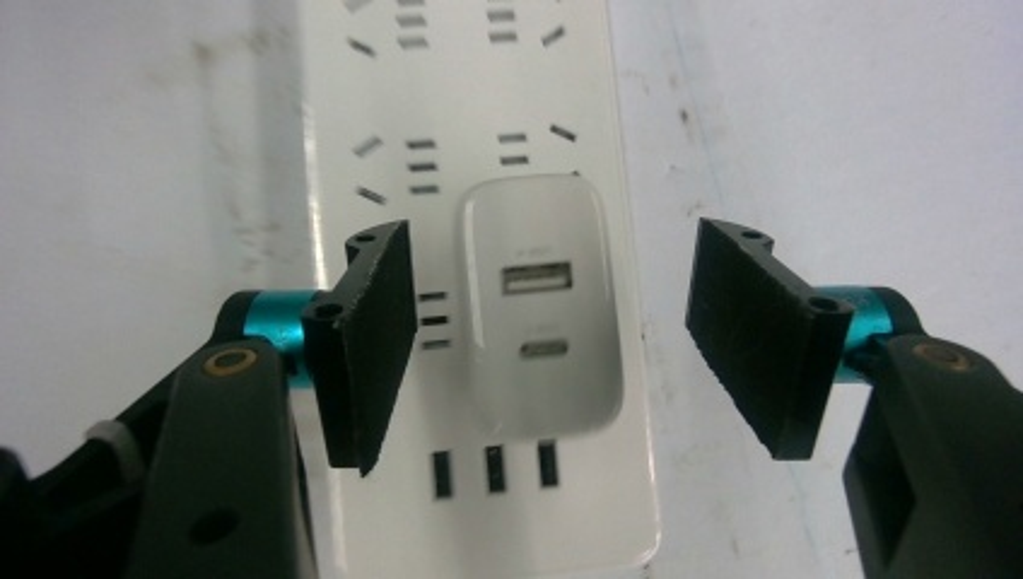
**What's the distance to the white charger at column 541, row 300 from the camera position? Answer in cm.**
~13.8 centimetres

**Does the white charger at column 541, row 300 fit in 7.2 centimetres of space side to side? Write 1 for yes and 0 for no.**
1

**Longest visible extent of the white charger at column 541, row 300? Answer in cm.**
~6.9 centimetres

